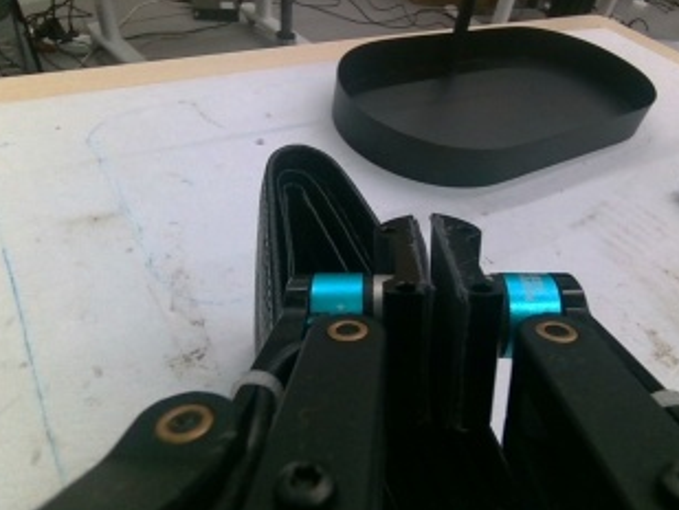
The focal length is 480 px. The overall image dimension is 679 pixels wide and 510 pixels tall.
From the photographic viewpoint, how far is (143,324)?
0.213 metres

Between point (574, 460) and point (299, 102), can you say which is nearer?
point (574, 460)

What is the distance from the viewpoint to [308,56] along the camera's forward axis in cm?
42.1

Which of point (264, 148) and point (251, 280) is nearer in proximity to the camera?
point (251, 280)

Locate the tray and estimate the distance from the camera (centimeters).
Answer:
[486, 154], 28.9 centimeters

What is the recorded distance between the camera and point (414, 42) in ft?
1.295

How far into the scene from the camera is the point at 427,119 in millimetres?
361

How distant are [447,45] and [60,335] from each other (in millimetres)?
366

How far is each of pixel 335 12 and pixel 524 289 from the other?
2.457 metres

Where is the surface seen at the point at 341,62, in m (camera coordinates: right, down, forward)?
(0.002, -0.138, 0.342)

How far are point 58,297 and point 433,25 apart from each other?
245.0 cm

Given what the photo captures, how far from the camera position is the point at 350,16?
7.325ft

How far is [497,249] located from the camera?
269mm

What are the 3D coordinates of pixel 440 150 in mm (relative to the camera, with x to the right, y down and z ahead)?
(62, -63, 285)

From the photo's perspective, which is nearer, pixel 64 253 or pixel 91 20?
pixel 64 253

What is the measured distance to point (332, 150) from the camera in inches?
12.58

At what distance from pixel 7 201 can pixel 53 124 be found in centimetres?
7.3

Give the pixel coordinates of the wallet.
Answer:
(306,225)

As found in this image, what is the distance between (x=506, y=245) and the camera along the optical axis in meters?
0.272
